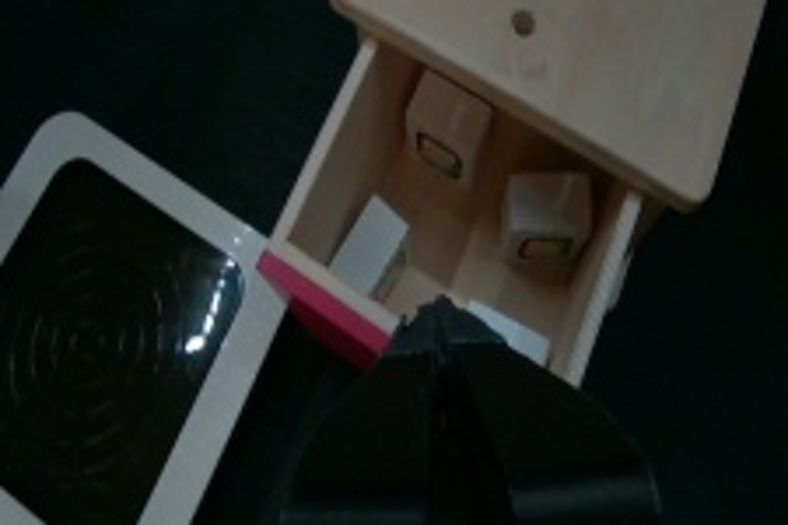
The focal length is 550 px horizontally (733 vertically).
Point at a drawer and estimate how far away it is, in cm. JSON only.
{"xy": [362, 148], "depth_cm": 23.1}
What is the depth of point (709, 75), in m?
0.181
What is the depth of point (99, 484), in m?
0.224
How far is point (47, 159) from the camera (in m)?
0.265
